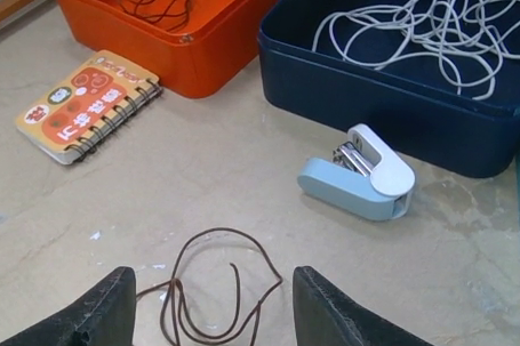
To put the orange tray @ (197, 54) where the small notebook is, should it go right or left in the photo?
left
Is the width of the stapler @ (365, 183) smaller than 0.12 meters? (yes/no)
yes
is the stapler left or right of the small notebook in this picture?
right
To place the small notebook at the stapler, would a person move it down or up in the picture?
down
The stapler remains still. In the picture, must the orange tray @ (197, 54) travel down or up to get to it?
down
